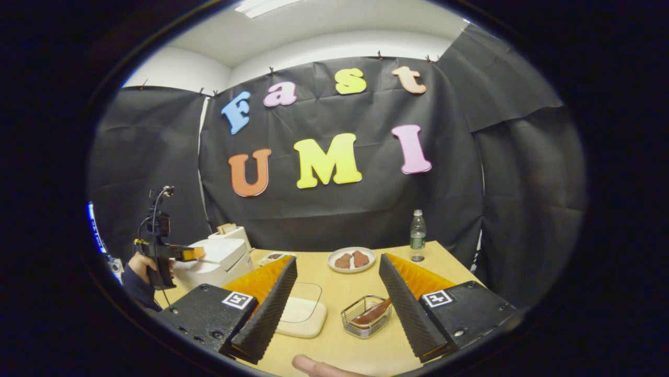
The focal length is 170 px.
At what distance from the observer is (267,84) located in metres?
0.929

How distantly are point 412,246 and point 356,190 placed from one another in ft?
1.428

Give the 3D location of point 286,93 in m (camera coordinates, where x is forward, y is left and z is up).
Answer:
(0.931, 0.343, 0.753)

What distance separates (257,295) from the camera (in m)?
0.075

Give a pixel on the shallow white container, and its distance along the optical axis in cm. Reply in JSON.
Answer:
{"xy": [300, 314], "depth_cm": 31.2}

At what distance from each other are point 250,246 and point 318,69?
143.1cm

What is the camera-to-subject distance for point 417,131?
2.649ft

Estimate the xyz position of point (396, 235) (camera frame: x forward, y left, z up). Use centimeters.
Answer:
(85.6, -32.9, -27.9)

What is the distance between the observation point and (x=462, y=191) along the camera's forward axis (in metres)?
0.769

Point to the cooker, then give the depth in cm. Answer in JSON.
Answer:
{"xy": [217, 261], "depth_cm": 35.3}

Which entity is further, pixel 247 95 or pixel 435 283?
pixel 247 95

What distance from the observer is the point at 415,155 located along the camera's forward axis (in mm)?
817

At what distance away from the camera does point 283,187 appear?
36.32 inches

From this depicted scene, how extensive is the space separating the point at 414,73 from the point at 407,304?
1.360 m

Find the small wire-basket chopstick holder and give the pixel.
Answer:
(366, 317)

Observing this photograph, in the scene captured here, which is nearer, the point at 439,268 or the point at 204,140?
the point at 439,268

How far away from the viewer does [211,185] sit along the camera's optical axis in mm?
902

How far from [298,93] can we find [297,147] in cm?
45.0

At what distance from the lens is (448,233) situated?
2.620ft

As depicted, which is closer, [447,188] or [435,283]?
[435,283]
